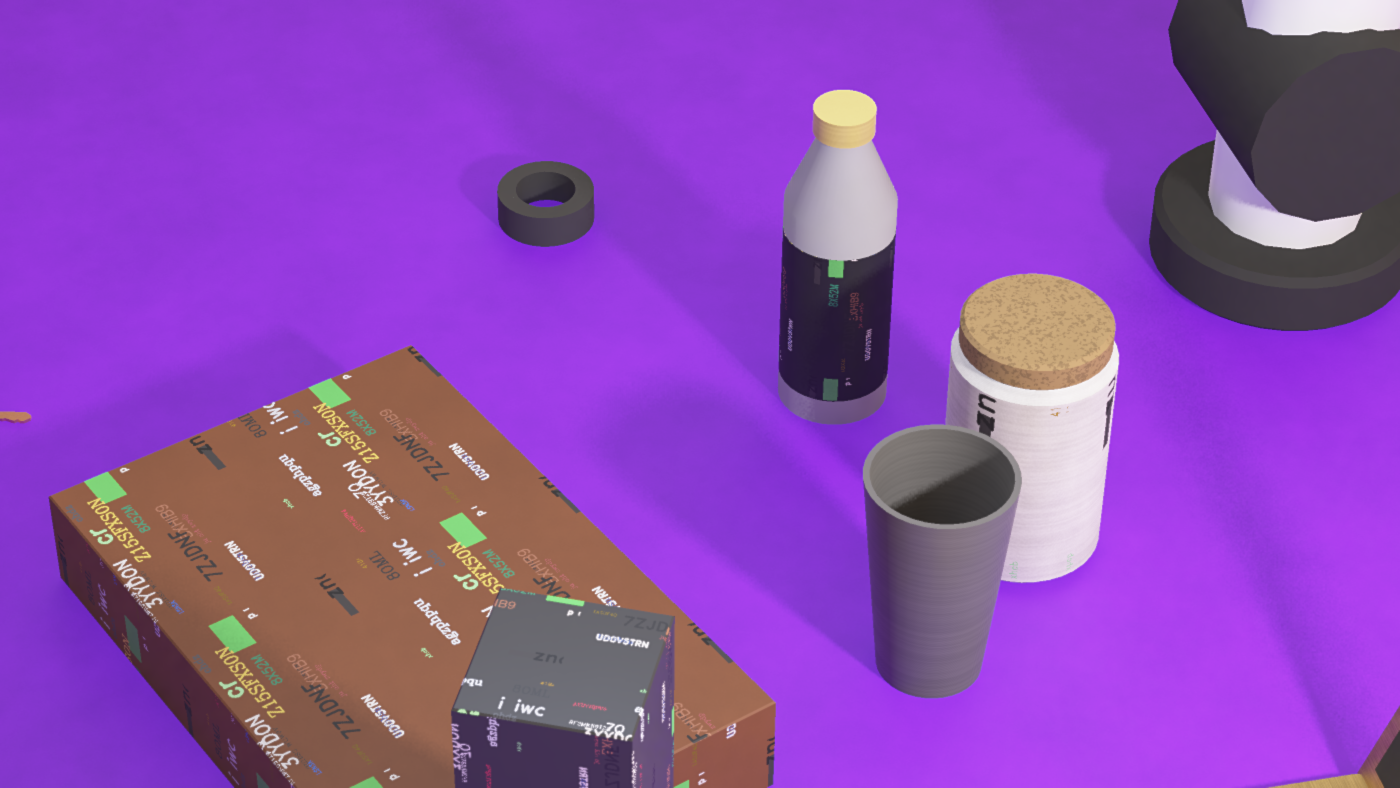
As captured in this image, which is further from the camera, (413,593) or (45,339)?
(45,339)

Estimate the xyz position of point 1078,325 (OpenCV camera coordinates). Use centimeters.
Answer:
(17.2, -3.1, 154.5)

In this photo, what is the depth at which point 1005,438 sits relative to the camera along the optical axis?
1.548 m

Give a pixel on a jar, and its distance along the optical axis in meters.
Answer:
(1041, 409), 1.533 meters

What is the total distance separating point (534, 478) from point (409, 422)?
0.073 meters

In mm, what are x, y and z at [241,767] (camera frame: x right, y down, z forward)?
(-200, 163, 1481)

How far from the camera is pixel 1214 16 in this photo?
1725 mm

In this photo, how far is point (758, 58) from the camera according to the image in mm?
1948

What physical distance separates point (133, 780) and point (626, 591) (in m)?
0.234

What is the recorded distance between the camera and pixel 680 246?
5.938 feet

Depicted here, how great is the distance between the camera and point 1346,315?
1.755 m

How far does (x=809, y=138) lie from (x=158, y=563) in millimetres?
515

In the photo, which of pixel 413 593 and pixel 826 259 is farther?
pixel 826 259

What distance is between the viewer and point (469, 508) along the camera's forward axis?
156.8 centimetres

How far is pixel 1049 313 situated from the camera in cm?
155.2

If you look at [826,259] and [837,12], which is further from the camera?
[837,12]

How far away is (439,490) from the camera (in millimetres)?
1577

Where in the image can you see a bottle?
[837,268]

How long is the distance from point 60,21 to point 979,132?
21.16 inches
